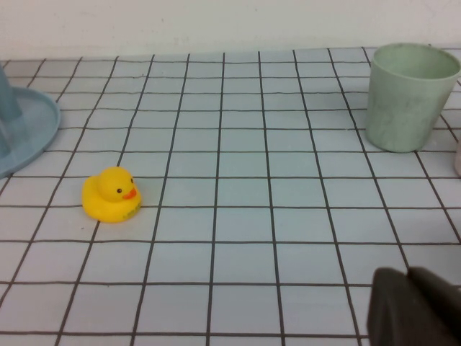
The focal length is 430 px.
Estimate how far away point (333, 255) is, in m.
0.31
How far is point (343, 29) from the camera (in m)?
0.54
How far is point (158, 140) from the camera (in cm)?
41.8
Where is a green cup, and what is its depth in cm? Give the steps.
Pixel: (396, 93)
Endpoints: (388, 149), (423, 45)
Apparent span = √((423 − 388)² + (149 − 45)²) = 110 px
Real span ≈ 10.0 cm
Distance = focal length × real span ÷ apparent span = 430 × 10.0 ÷ 110 = 39.1 cm
